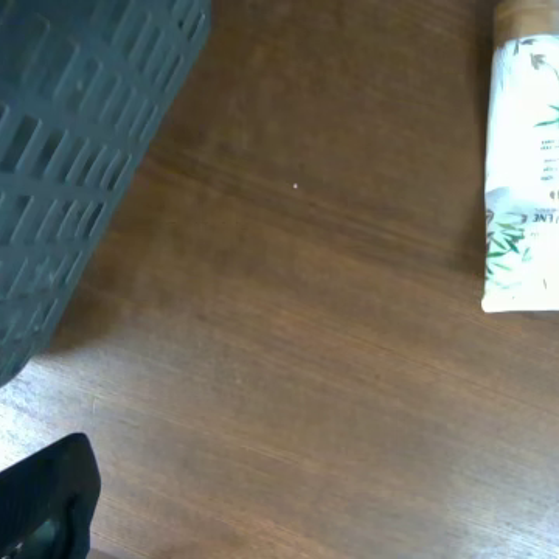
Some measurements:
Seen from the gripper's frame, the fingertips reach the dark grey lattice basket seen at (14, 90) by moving 13.3 cm left, 5.3 cm up and 14.0 cm forward.
